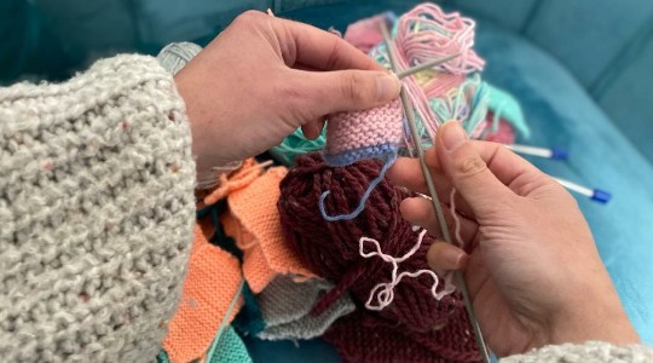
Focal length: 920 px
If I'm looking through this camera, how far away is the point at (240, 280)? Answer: 73.6 cm.
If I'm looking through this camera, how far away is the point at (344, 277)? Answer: 70.4 cm.
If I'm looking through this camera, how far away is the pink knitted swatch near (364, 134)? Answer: 62.5 cm.
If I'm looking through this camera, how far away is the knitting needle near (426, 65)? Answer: 65.4 cm.
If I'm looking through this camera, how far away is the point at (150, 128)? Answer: 55.2 cm.
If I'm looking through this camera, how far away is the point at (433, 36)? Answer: 84.2 cm.
